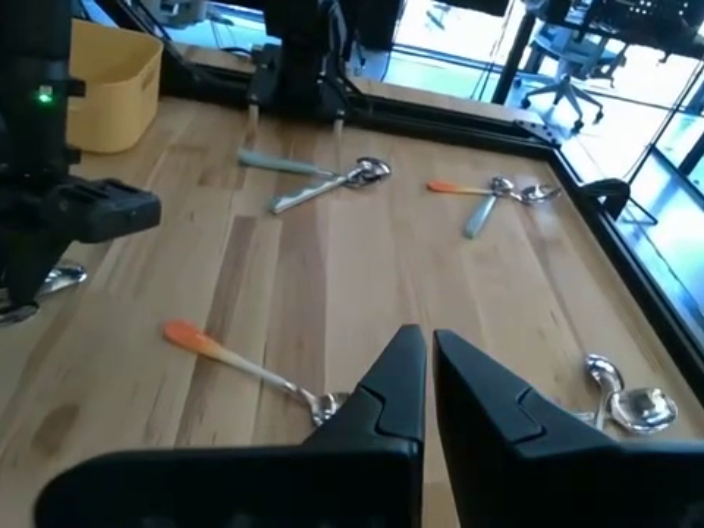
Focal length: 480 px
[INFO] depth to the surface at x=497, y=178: 0.60m
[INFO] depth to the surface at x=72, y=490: 0.04m
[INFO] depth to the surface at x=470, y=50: 3.42m
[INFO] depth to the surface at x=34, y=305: 0.34m
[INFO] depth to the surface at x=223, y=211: 0.46m
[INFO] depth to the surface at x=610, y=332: 0.43m
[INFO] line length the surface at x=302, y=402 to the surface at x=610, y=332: 0.30m
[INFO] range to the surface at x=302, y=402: 0.32m
